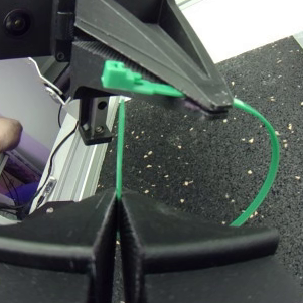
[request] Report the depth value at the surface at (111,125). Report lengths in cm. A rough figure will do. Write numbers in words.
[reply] Forty-three centimetres.
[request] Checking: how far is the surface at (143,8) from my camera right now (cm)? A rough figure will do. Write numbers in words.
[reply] Ten centimetres.
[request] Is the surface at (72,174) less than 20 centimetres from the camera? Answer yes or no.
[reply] No.
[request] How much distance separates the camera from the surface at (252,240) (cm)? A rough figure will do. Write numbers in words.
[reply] Four centimetres.
